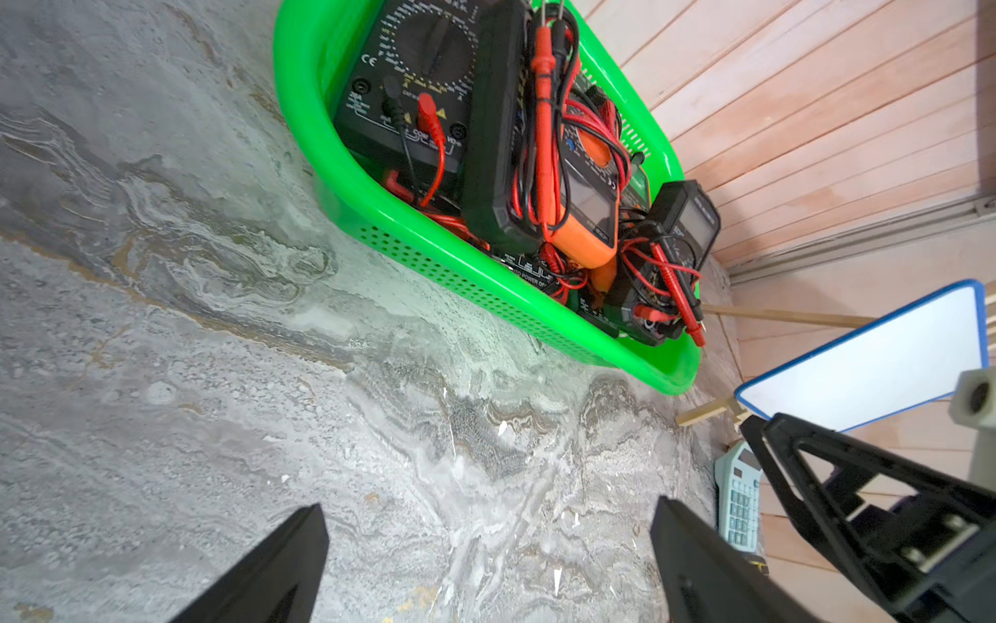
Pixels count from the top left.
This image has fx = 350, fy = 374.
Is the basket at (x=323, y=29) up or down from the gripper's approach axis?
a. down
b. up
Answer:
b
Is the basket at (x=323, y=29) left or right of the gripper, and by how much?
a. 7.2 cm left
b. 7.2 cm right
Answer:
a
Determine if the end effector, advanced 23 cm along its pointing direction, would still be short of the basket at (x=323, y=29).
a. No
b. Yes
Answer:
a
